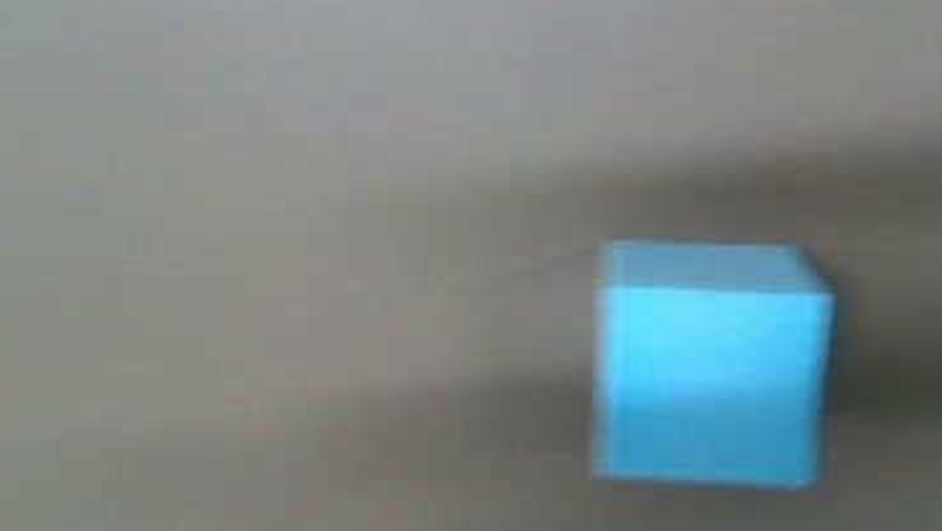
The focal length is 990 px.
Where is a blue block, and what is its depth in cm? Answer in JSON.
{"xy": [710, 330], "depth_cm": 26.6}
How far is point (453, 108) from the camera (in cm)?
32.9
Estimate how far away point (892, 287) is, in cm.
33.0
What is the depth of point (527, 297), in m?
0.34
